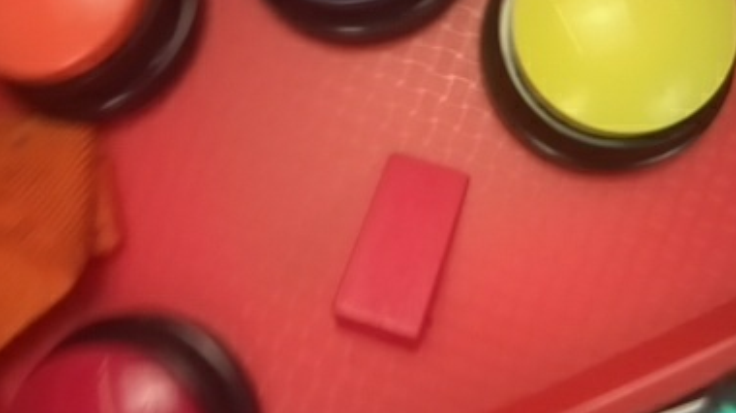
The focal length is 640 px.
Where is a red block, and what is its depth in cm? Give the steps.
Position in the image: (399, 251)
Endpoints: (374, 331), (427, 162)
Size in the image = √((427 − 374)² + (331 − 162)²) = 177 px
Real size ≈ 5.9 cm
Depth = focal length × real size / size in the image = 640 × 5.9 / 177 = 21.3 cm
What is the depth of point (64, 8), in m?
0.198
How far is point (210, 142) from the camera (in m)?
0.229
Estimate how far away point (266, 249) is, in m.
0.226
